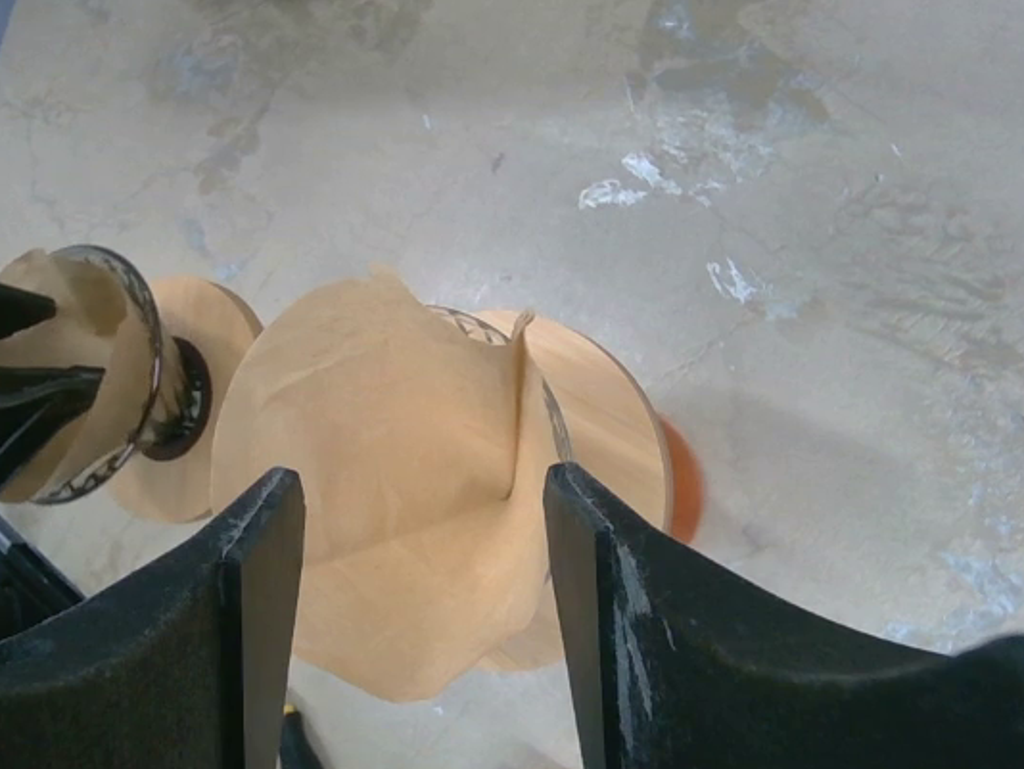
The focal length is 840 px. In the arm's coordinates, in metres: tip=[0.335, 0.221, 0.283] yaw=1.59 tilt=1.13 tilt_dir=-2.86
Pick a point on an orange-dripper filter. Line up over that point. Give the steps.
Orange-dripper filter: pixel (397, 413)
Spot straight below the gripper: (514, 564)
Offset right in the picture ≈ -0.030 m
Offset up in the picture ≈ 0.039 m
Picture right, in the arm's axes = (cos(yaw), sin(yaw)) = (cos(1.59), sin(1.59)) = (-0.019, 1.000)
Picture up, in the arm's axes = (-sin(yaw), cos(yaw)) = (-1.000, -0.019)
Move = offset right * picture right + offset up * picture up = -0.030 * (-0.019, 1.000) + 0.039 * (-1.000, -0.019) = (-0.038, -0.031) m
Goal = tip + move = (0.335, 0.221) + (-0.038, -0.031) = (0.297, 0.190) m
Distance to move = sqrt((-0.038)^2 + (-0.031)^2) = 0.049 m
Already lined up (within 0.02 m)? 0.049 >= 0.02, so no
